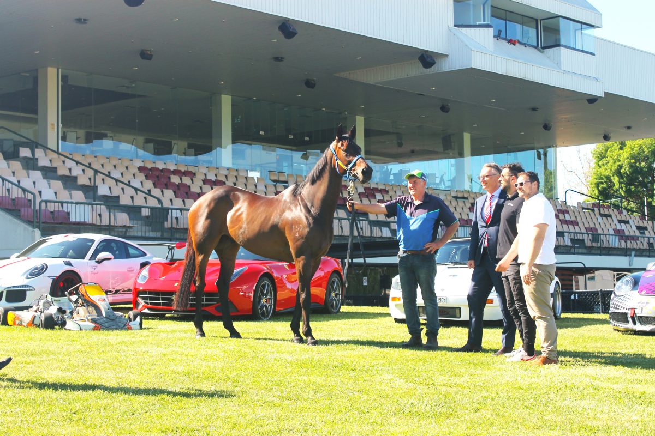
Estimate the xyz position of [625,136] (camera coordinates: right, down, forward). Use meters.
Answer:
(17.85, -4.89, 48.91)

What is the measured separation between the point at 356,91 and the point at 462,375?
28.9 metres

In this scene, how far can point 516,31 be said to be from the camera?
107 ft

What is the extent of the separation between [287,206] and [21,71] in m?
23.9

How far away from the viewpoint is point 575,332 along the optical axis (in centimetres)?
1147

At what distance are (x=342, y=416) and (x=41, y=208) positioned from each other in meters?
15.9

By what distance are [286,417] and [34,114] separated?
89.3 feet

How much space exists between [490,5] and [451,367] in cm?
2578

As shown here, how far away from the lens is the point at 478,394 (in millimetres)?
6008

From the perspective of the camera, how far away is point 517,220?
8258 mm

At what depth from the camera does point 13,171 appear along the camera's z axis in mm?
23469

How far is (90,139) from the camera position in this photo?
1199 inches

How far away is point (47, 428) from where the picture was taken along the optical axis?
4.77 metres

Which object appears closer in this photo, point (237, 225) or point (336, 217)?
point (237, 225)

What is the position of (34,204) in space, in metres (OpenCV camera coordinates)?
(-6.94, -0.33, 19.34)

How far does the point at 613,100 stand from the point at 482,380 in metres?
34.0

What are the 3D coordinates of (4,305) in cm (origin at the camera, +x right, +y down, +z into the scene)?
(-478, 130, 1209)

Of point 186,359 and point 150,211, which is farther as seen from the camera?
point 150,211

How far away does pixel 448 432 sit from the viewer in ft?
15.8

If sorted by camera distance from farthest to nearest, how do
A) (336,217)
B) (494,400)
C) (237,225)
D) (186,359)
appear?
(336,217)
(237,225)
(186,359)
(494,400)

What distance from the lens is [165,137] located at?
108 feet

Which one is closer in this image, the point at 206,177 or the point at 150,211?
the point at 150,211

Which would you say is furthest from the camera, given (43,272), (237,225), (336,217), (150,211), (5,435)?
(336,217)
